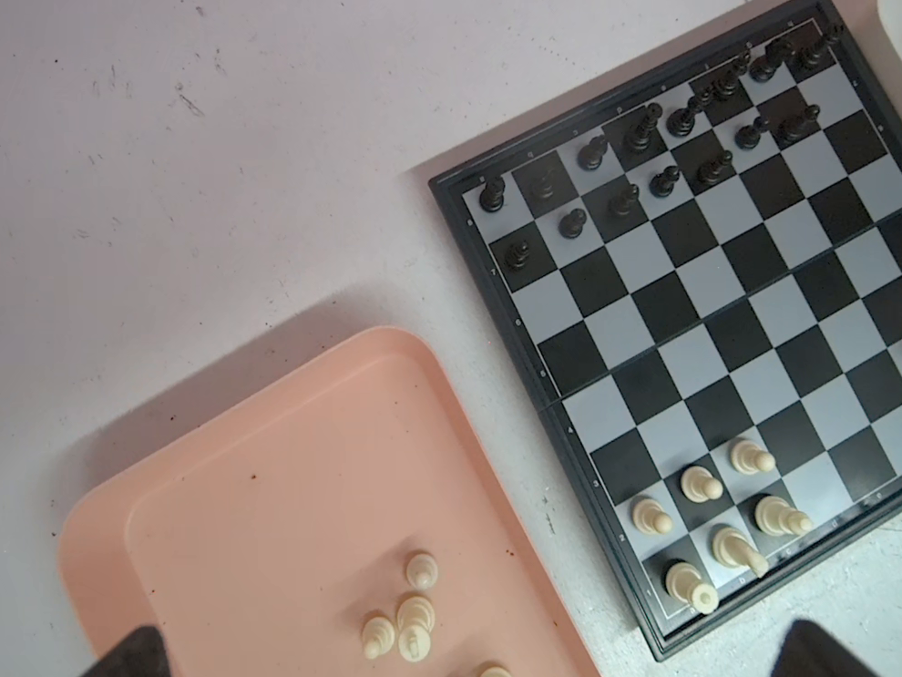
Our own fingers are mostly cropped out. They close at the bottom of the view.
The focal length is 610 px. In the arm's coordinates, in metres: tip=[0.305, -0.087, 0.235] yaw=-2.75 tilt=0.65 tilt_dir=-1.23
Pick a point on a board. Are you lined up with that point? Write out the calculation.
Board: at (732, 313)
Where the gripper would land if lowered vertically: (441, 514)
Error right in the image ~ 0.150 m
Error up in the image ~ 0.094 m
Image right, in the arm's axes = (cos(yaw), sin(yaw)) = (cos(-2.75), sin(-2.75)) = (-0.924, -0.382)
Image up, in the arm's axes = (-sin(yaw), cos(yaw)) = (0.382, -0.924)
Move = error right * image right + error up * image up = 0.150 * (-0.924, -0.382) + 0.094 * (0.382, -0.924) = (-0.103, -0.144) m
Goal = tip + move = (0.305, -0.087) + (-0.103, -0.144) = (0.202, -0.231) m
Distance to move = sqrt((-0.103)**2 + (-0.144)**2) = 0.177 m
Lined up (within 0.02 m)? 0.177 >= 0.02, so no
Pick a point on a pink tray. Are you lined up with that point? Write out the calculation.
Pink tray: at (246, 541)
Where the gripper would land if lowered vertically: (441, 514)
Error right in the image ~ -0.098 m
Error up in the image ~ -0.012 m
Image right, in the arm's axes = (cos(yaw), sin(yaw)) = (cos(-2.75), sin(-2.75)) = (-0.924, -0.382)
Image up, in the arm's axes = (-sin(yaw), cos(yaw)) = (0.382, -0.924)
Move = error right * image right + error up * image up = -0.098 * (-0.924, -0.382) + (-0.012) * (0.382, -0.924) = (0.086, 0.049) m
Goal = tip + move = (0.305, -0.087) + (0.086, 0.049) = (0.391, -0.038) m
Distance to move = sqrt(0.086**2 + 0.049**2) = 0.099 m
Lined up (within 0.02 m)? 0.099 >= 0.02, so no
